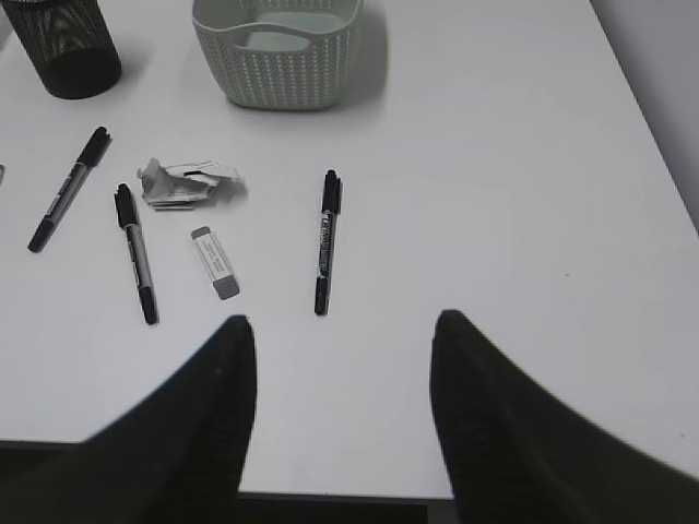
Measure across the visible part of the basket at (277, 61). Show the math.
Physical span ≈ 13.2 cm
Opposite edges: (204, 55), (354, 55)
Span in the image = 354 − 204 = 150 px
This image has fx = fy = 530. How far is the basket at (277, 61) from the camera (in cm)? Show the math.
Depth = focal length × physical span / span in the image = 530 × 13.2 / 150 = 46.6 cm
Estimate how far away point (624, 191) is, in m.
0.45
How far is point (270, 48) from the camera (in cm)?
47.1
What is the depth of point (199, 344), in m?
0.37
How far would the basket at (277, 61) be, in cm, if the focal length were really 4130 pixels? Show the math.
Depth = focal length × physical span / span in the image = 4130 × 13.2 / 150 = 363.4 cm
